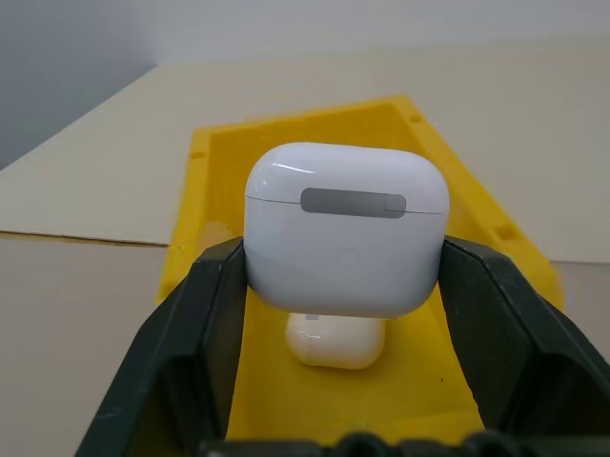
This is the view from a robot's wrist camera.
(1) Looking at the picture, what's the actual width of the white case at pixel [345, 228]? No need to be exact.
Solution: That'd be about 5 cm.
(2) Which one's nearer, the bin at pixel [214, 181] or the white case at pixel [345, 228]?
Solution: Should be the white case.
